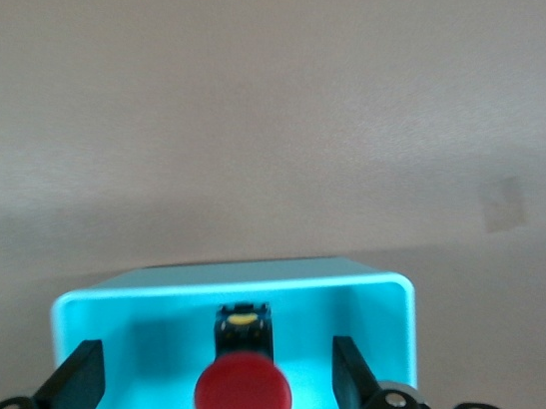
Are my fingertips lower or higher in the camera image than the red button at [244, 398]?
higher
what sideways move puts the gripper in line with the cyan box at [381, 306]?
right by 7.2 cm
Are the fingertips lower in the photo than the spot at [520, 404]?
no
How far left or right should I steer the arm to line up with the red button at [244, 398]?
right by 1.0 cm
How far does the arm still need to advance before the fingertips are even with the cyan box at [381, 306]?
approx. 1.1 cm
